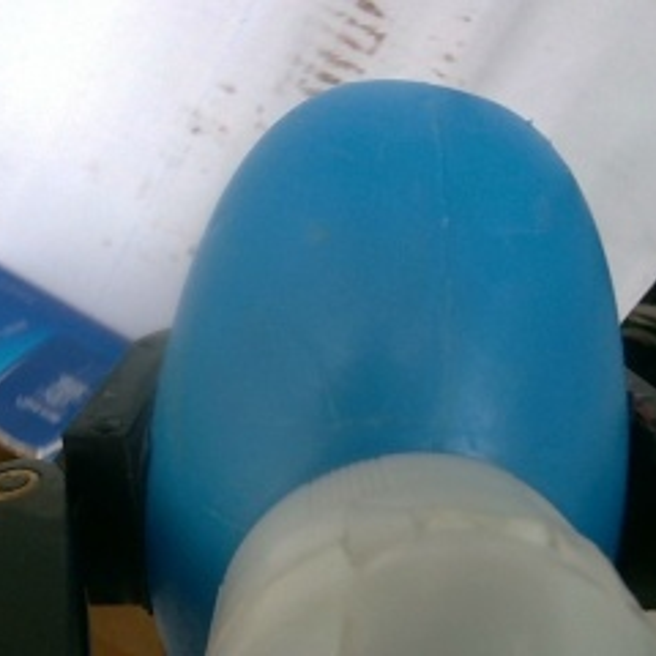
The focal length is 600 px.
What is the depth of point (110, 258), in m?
0.396
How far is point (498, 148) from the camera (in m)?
0.086
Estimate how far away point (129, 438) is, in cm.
7.6
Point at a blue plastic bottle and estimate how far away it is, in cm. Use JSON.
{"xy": [397, 323], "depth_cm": 7.2}
